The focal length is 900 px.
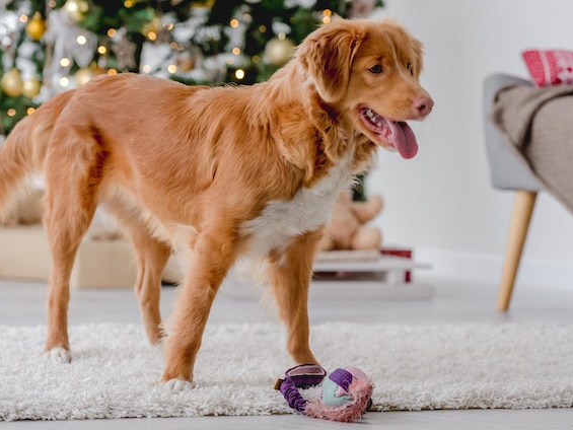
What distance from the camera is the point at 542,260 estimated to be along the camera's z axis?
14.9 feet

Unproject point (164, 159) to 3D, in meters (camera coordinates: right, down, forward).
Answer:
(-0.29, -0.13, 2.16)

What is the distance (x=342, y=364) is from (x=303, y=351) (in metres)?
0.14

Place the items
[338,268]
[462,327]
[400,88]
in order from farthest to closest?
[338,268]
[462,327]
[400,88]

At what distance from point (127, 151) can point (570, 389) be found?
119cm

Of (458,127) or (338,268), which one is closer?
(338,268)

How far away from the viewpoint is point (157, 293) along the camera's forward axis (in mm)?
2575

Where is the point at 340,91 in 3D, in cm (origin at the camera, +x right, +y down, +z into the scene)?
(11, -26, 193)

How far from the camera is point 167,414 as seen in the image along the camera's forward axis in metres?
1.75

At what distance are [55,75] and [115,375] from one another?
2.75m

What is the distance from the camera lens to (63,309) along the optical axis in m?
2.40

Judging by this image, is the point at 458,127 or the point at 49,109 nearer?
the point at 49,109

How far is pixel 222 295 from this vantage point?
3919 mm

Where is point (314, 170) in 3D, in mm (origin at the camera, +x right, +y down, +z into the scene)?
(62, -96, 1965)

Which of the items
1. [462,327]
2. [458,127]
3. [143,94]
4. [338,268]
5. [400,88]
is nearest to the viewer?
[400,88]

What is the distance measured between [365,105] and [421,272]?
11.2 feet

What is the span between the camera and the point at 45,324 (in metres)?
2.94

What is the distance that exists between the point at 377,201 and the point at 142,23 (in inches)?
54.4

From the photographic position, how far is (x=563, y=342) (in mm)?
2614

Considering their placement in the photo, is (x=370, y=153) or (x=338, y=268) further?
(x=338, y=268)

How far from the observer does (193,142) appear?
2.11m

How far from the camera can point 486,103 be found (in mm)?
3401

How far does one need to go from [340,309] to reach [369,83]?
1.70 metres
